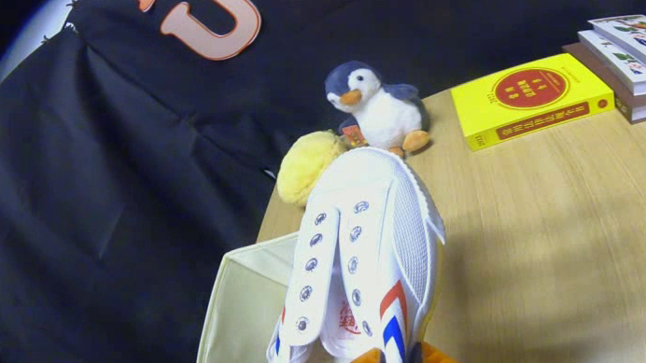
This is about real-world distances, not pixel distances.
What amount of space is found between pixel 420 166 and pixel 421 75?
33.9 centimetres

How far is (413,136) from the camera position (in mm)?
534

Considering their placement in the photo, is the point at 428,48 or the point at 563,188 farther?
the point at 428,48

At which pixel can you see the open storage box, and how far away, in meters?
[241,322], 0.403 meters

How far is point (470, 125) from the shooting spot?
0.451 meters

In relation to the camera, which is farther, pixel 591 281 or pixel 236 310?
pixel 236 310

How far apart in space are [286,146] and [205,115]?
0.333m

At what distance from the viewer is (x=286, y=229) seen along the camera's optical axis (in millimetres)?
709

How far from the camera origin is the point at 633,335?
0.141 m

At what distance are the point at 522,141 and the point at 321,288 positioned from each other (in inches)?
16.68

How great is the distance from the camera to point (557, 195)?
0.308 meters

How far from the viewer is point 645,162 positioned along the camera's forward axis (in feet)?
0.764

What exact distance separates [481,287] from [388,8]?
2.179 ft

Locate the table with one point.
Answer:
(614,266)

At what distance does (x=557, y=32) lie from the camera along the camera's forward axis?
1.516 feet

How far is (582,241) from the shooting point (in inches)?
9.82

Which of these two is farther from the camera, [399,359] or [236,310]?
[236,310]

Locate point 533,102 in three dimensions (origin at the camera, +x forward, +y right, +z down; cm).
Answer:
(39.1, 31.9, -16.1)

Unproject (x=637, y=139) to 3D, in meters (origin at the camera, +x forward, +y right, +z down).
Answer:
(0.257, 0.424, -0.095)
